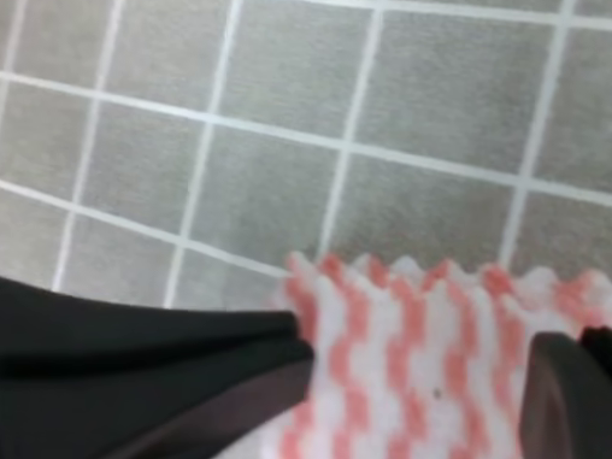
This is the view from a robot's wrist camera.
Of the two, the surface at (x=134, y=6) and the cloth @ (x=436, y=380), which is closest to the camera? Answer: cloth @ (x=436, y=380)
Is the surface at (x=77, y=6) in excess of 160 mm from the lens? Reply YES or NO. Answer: YES
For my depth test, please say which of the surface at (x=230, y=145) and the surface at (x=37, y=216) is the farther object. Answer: surface at (x=37, y=216)
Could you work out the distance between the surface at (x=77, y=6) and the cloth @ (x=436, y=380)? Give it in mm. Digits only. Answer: 174
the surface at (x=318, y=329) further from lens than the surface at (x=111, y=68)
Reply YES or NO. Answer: NO
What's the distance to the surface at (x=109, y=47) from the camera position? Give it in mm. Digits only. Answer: 244
